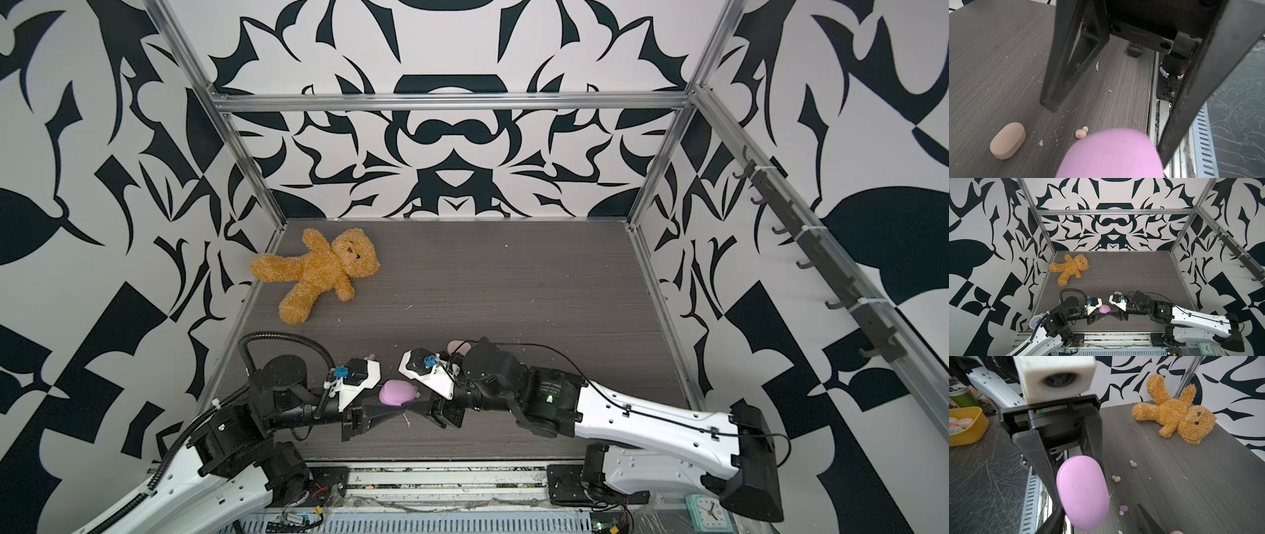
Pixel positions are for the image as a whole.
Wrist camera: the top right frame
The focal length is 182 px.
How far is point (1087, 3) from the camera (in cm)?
10.5
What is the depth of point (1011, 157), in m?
0.316
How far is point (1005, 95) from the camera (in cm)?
40.8
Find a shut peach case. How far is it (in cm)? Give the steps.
Location: (1008, 140)
Edges: (998, 132), (1018, 149)
Size in pixels = √((1018 − 998)² + (149 − 132)²) = 26 px
Physical size ≈ 4.5 cm
Depth = focal length × physical size ÷ size in pixels = 182 × 4.5 ÷ 26 = 31.5 cm
